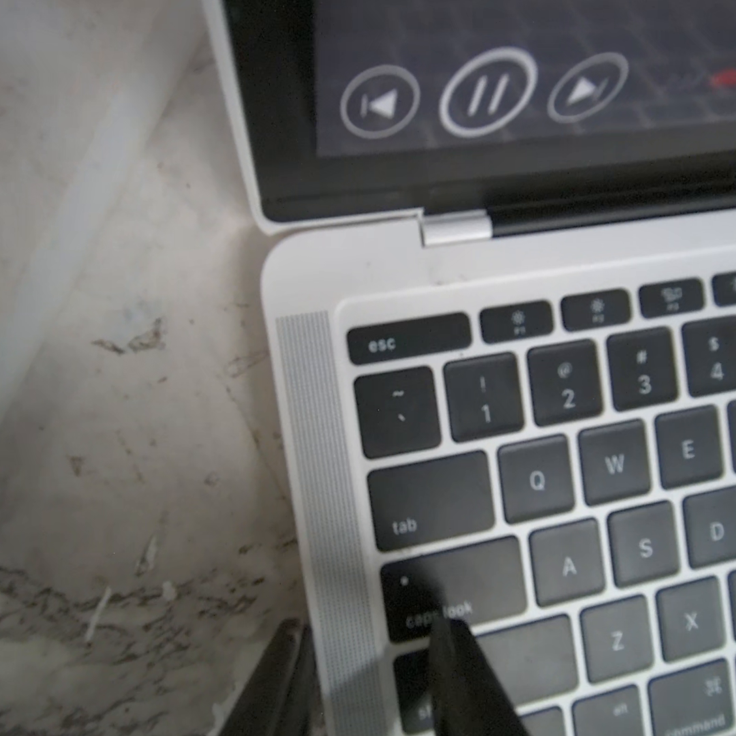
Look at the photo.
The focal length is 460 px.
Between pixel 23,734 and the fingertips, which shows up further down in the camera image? pixel 23,734
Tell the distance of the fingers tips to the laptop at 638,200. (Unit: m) 0.107 m
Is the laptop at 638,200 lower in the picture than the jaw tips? no
